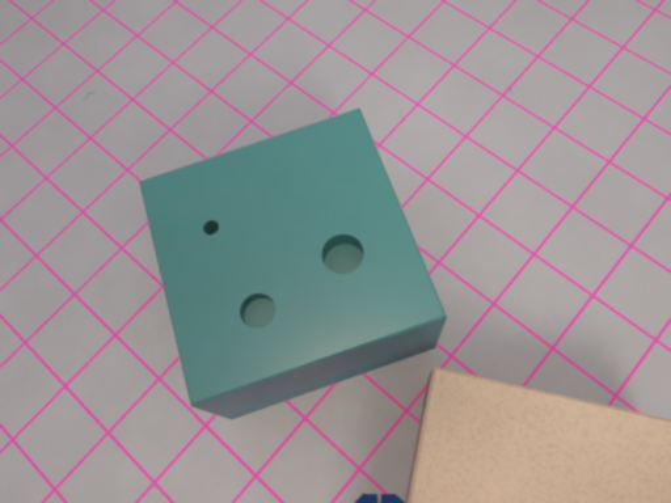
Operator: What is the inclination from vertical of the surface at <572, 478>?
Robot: 90°.
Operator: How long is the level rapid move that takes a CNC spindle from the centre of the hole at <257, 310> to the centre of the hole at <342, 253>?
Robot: 1 in.
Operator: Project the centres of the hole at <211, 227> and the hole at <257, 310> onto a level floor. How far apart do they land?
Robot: 1 in.
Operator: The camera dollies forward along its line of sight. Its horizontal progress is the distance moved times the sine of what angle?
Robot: 21°.
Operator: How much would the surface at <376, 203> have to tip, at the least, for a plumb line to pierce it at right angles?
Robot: 0°.
